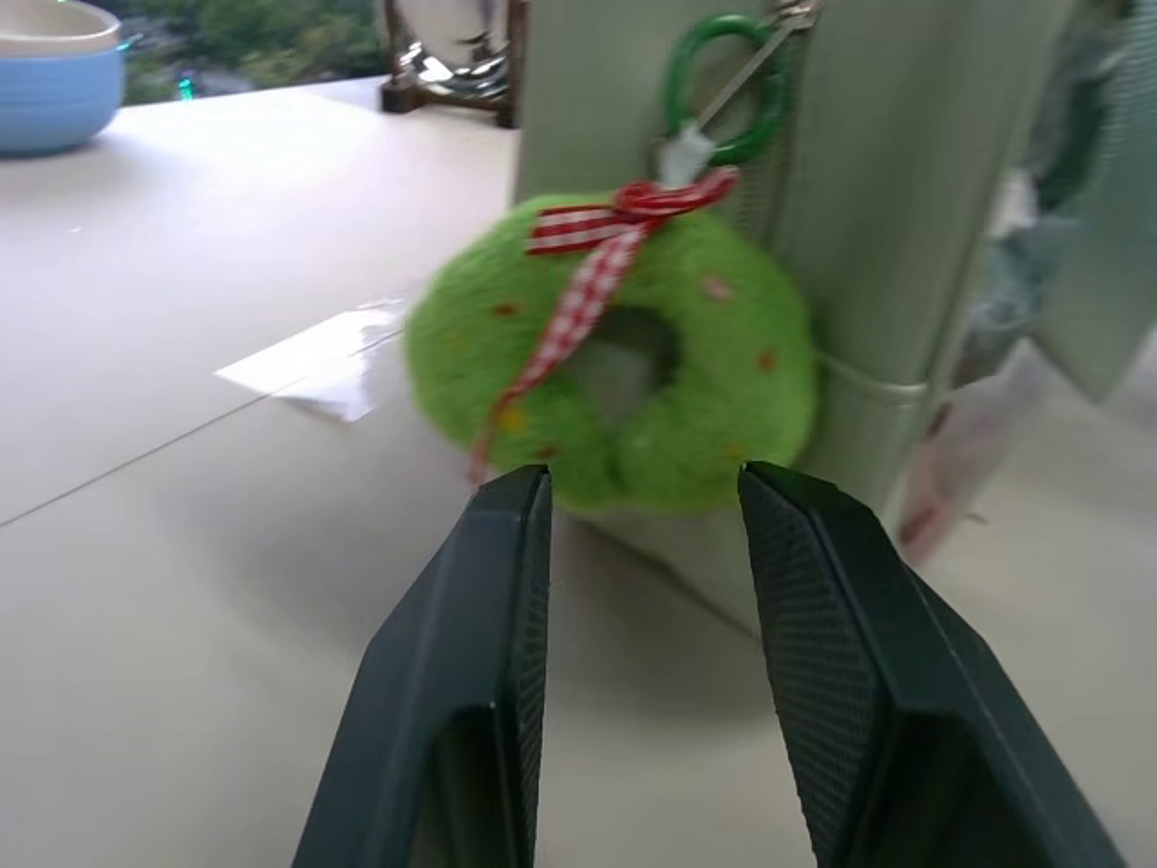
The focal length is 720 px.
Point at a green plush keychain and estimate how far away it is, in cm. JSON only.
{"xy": [499, 324], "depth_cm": 12.8}
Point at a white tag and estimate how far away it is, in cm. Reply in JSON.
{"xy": [684, 154], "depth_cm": 12.2}
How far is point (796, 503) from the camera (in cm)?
8.0
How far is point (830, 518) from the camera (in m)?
0.076
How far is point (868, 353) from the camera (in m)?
0.120
